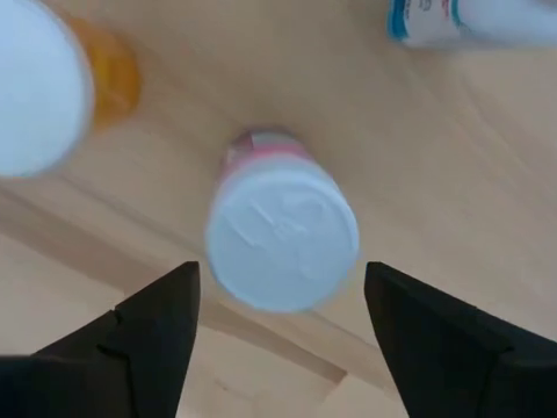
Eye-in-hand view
depth from camera for the white cap
I need it in centimeters. Answer: approx. 9.3 cm
vertical offset of the white cap from the tool axis in the gripper's own frame? I need it in centimeters. Answer: 1.4 cm up
how far to the orange bottle from gripper tips in each direction
I need it in centimeters. Answer: 6.7 cm to the left, 5.4 cm up and 0.2 cm back
What lateral offset separates the white cap from the gripper's fingertips? I need it in centimeters. Answer: 0.3 cm to the left
